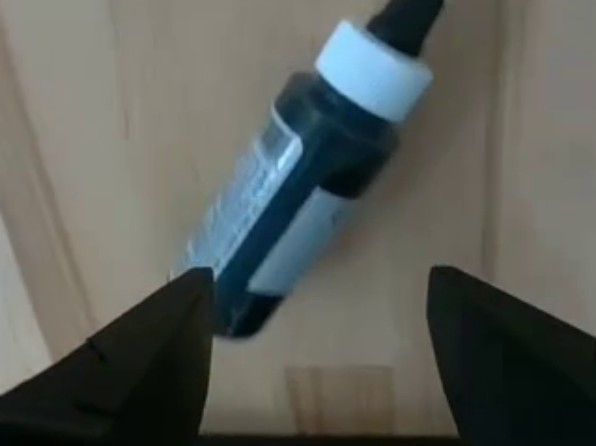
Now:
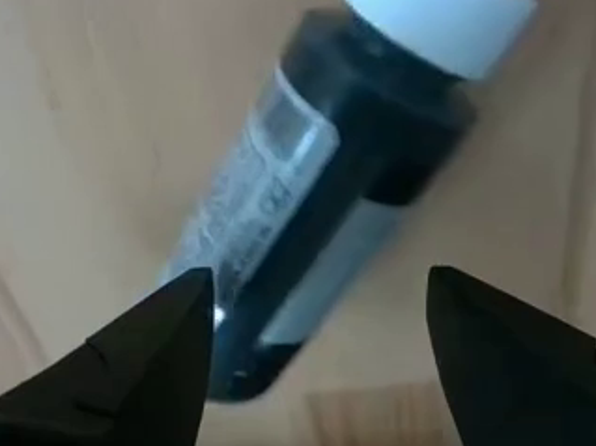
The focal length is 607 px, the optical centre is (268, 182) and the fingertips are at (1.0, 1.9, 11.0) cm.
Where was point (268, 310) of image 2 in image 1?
[254, 263]
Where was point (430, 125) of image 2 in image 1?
[367, 149]
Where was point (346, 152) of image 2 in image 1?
[307, 158]
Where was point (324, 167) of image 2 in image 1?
[294, 166]
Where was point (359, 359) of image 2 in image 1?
[327, 339]
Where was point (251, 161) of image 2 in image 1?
[251, 162]
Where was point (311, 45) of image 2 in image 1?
[294, 94]
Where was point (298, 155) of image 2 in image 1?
[281, 161]
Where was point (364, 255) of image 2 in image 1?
[325, 229]
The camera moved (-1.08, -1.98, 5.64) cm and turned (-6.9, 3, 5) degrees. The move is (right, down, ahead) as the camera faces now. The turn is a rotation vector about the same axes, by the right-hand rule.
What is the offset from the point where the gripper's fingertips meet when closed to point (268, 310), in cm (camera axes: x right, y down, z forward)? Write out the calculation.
Same point in image 1: (254, 263)
Lens distortion: small
Corrected for the turn = (254, 263) rotated by (6.9, -3, -5) degrees = (226, 192)
Parallax in y = 192 - 310 = -118 px
Pixels from centre = 192 - 182 = 10 px
Depth = (focal length · move down - pixels from centre · move ahead) / parallax = (607 · (-1.98) - 10 · 5.64) / (-118) = (-1201.86 - 56.4) / (-118) = -1258.26 / (-118) = 10.7 cm
Right of the camera = (x - centre x) · depth / focal length = (268 - 268) · 10.7 / 607 = 0.0 cm
Down from the camera = (y - centre y) · depth / focal length = (310 - 182) · 10.7 / 607 = 2.3 cm
From the fingertips = (right, down, depth) - fingertips = (0.0, 2.3, 10.7) - (1.0, 1.9, 11.0) = (-1.0, 0.4, -0.3) cm
If I closed now, would that point be between the fingertips? yes
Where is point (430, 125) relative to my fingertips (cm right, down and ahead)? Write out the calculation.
Same point in image 1: (367, 149)
Lens distortion: small
Corrected for the turn = (367, 149) rotated by (6.9, -3, -5) degrees = (329, 68)
Parallax in x = 329 - 430 = -101 px
Pixels from centre = 329 - 268 = 61 px
Depth = (focal length · move right - pixels from centre · move ahead) / parallax = (607 · (-1.08) - 61 · 5.64) / (-101) = (-655.56 - 344.04) / (-101) = -999.6 / (-101) = 9.9 cm
Right of the camera = (x - centre x) · depth / focal length = (430 - 268) · 9.9 / 607 = 2.6 cm
Down from the camera = (y - centre y) · depth / focal length = (125 - 182) · 9.9 / 607 = -0.9 cm
From the fingertips = (right, down, depth) - fingertips = (2.6, -0.9, 9.9) - (1.0, 1.9, 11.0) = (1.6, -2.8, -1.1) cm
If I closed now, would that point be between the fingertips? no
